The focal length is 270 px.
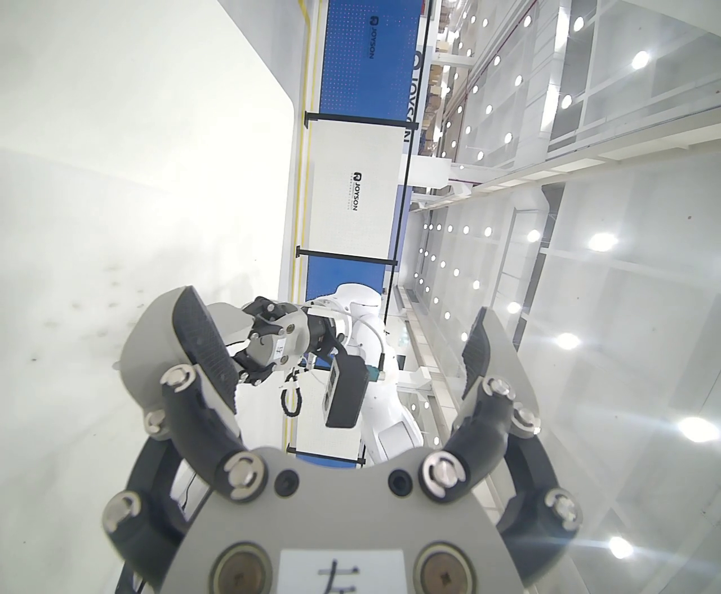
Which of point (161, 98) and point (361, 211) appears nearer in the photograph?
point (161, 98)

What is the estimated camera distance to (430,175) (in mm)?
7145

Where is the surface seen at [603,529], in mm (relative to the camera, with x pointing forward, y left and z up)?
(4251, -4519, -4148)

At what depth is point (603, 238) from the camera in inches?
194.56

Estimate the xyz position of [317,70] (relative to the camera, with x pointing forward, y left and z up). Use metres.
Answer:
(2.494, 0.315, 2.181)

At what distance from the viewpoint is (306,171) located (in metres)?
2.823

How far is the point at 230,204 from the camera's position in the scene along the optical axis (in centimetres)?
37.9

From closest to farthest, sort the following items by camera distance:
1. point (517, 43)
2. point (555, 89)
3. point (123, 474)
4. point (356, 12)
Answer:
point (123, 474) < point (356, 12) < point (555, 89) < point (517, 43)

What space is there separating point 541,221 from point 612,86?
9.019 ft

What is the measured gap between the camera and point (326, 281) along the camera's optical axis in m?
3.212

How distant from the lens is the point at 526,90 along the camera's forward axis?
6162 mm

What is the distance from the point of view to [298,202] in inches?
115.24

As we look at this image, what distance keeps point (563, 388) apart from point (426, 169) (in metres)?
5.996

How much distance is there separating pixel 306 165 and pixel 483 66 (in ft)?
26.776

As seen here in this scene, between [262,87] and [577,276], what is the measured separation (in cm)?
686.5

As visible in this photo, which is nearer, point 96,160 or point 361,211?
point 96,160

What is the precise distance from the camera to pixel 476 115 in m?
7.627

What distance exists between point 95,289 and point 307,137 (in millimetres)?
3020

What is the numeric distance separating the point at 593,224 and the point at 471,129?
4.505 m

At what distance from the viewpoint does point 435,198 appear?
848.1 cm

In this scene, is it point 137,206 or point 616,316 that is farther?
point 616,316

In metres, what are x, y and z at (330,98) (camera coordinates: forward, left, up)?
(2.567, 0.194, 1.950)

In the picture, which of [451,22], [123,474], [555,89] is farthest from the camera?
[451,22]
